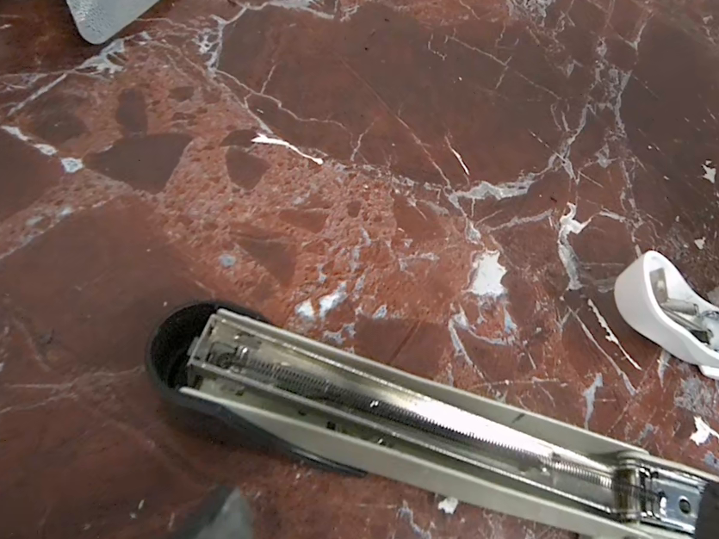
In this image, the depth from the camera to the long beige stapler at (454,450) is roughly 16.9 cm.
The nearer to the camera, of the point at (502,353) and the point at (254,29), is the point at (502,353).
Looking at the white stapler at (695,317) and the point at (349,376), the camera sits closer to the point at (349,376).
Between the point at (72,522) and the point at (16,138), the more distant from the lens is the point at (16,138).
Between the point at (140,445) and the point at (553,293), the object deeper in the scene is the point at (553,293).
